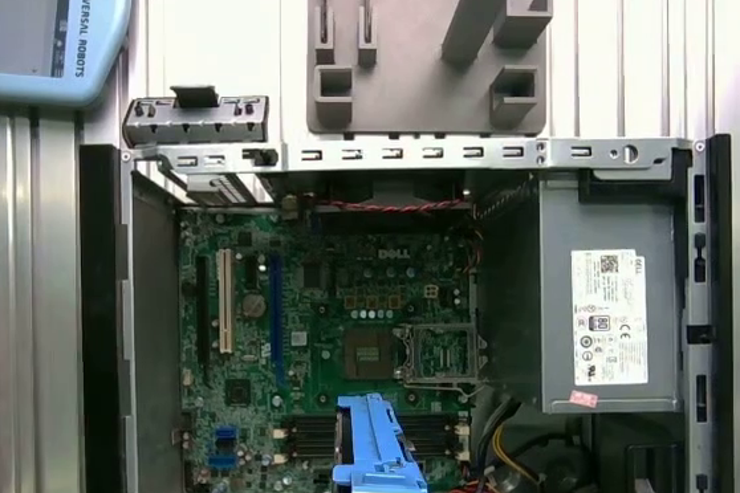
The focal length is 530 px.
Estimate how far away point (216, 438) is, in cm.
43.5
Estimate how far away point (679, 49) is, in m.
0.46
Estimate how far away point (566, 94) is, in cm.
46.0
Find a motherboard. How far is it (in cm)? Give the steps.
Pixel: (301, 316)
Endpoints: (182, 352), (480, 347)
Size in the image = sqrt((480 - 182)^2 + (352 - 347)^2) = 298 px
Real size: about 24.7 cm
Depth = focal length * real size / size in the image = 530 * 24.7 / 298 = 43.9 cm
